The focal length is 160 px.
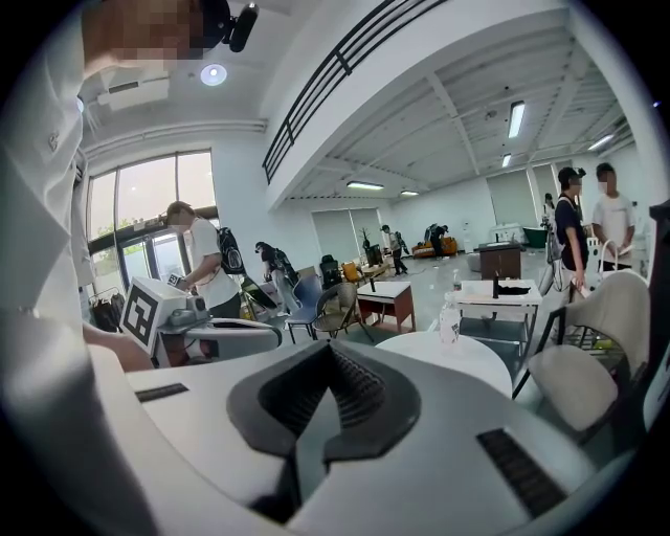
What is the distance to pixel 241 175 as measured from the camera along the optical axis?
3.323 m

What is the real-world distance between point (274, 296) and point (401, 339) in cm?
312.6

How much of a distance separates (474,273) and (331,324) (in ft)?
12.365

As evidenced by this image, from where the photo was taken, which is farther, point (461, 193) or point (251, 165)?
point (461, 193)

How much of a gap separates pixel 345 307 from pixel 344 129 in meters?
2.018

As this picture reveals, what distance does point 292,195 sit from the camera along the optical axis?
393.8cm

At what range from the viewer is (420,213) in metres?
5.406

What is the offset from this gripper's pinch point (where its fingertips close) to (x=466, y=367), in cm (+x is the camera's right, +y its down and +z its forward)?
(43.6, 28.6, 25.9)

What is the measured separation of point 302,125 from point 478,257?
4.617 m

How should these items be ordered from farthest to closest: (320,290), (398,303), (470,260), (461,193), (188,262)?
(461,193), (470,260), (188,262), (320,290), (398,303)

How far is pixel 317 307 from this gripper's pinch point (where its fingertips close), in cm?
173.5

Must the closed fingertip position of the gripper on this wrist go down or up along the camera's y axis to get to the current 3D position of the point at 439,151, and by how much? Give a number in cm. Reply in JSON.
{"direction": "up", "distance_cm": 250.8}

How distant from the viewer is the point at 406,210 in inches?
225.35

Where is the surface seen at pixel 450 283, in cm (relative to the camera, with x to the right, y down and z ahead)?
(263.1, 44.0, 307.6)

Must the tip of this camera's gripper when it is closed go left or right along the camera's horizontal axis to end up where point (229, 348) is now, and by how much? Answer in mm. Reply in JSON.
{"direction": "left", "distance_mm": 102}

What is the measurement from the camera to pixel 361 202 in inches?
226.12

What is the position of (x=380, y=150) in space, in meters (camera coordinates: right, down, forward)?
(0.863, -2.108, 2.498)

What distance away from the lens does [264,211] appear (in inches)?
146.10

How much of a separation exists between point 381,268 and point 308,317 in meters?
3.554

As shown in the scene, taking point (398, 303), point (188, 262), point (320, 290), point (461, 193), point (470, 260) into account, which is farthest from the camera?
point (461, 193)

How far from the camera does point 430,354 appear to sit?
0.490m

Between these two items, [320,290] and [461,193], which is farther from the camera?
[461,193]

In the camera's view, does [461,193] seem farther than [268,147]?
Yes

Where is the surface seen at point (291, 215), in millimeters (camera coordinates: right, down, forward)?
(-1171, -1342, 4172)

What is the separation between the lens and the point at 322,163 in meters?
2.445

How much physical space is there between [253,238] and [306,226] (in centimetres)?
150.4

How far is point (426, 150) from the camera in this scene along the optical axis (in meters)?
2.610
